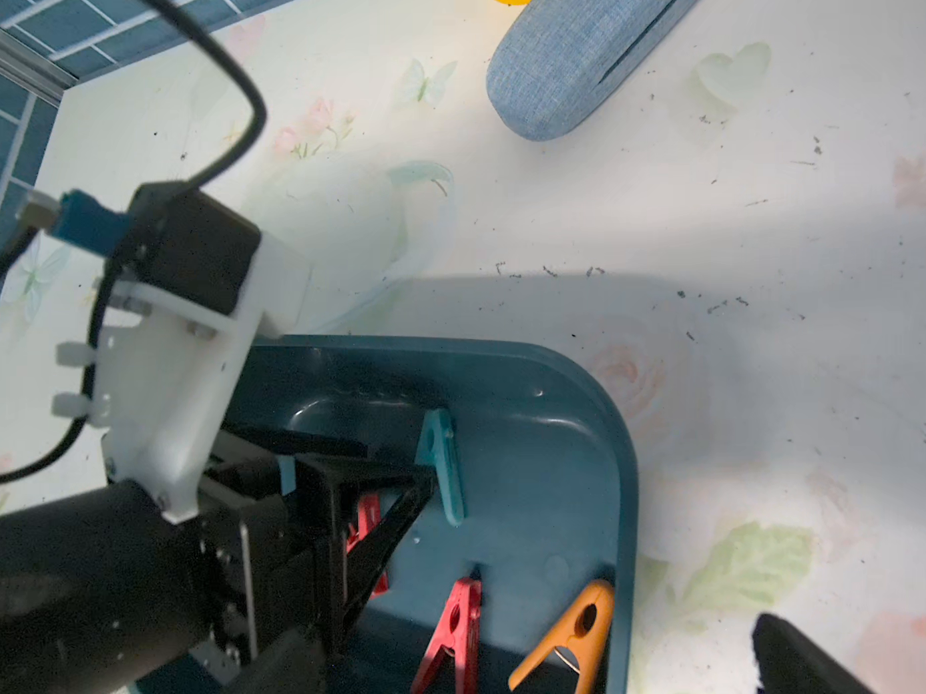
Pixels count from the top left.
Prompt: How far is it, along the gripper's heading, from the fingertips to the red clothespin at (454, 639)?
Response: 7.5 centimeters.

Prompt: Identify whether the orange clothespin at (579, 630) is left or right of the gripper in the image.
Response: Right.

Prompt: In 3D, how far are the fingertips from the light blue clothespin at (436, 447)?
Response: 14.7 centimeters.

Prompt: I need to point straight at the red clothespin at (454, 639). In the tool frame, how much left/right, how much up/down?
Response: 3.4 centimeters left; 10.3 centimeters down.

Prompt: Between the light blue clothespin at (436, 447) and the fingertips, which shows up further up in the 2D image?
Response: The light blue clothespin at (436, 447).

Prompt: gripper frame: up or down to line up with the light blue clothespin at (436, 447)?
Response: Down.

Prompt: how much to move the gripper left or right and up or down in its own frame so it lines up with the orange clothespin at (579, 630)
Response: 2.2 centimeters right; 8.4 centimeters down.

